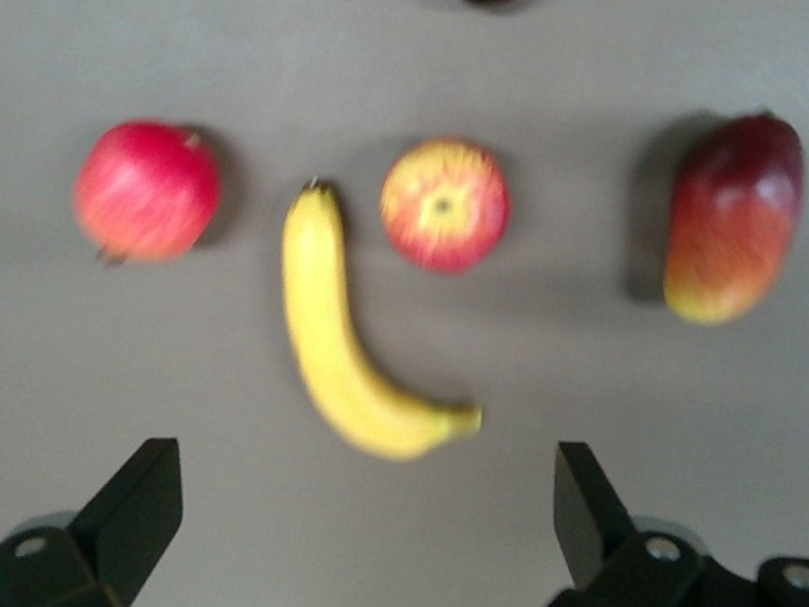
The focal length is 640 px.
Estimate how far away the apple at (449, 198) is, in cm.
34.1
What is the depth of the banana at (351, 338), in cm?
40.9
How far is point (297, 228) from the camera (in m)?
0.372
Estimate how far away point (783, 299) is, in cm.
40.4
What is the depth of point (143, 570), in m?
0.132
